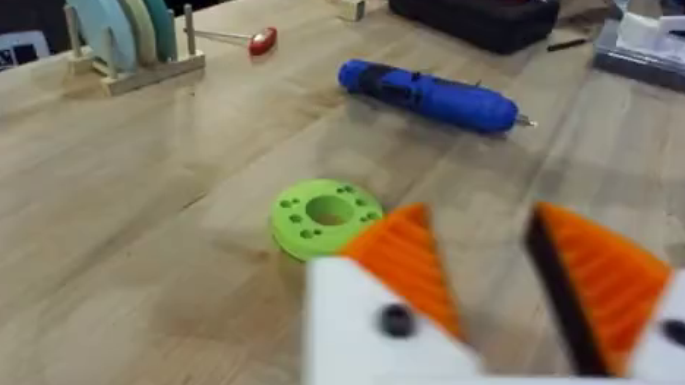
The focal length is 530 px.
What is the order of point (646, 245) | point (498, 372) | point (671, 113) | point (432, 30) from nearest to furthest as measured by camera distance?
point (498, 372) < point (646, 245) < point (671, 113) < point (432, 30)

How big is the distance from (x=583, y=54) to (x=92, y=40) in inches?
27.53

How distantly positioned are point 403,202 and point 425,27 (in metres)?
0.479

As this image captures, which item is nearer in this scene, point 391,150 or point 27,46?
point 391,150

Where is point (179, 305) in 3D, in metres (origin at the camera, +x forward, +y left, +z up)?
(0.356, 0.108, -0.075)

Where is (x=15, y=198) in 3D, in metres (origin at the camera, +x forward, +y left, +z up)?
(0.427, 0.258, -0.005)

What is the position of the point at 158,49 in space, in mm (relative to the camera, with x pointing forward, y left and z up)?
(588, 201, 157)

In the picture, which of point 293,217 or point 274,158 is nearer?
point 293,217

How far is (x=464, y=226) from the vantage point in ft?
1.490

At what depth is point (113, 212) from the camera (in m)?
0.424

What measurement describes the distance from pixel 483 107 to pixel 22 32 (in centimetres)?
137.7

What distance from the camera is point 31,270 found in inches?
14.53

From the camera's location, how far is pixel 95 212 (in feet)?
1.383

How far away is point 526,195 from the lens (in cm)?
50.0

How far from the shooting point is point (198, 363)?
322 millimetres

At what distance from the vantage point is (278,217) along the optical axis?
0.408 metres

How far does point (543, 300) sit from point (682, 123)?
1.399ft

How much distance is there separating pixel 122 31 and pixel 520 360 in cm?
47.6

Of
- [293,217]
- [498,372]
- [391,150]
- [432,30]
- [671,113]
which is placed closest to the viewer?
[498,372]

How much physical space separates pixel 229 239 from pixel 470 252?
19.1 cm

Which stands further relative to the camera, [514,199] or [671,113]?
[671,113]

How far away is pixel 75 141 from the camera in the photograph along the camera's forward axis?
497 millimetres

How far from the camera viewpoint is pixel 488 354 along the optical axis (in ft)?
1.147
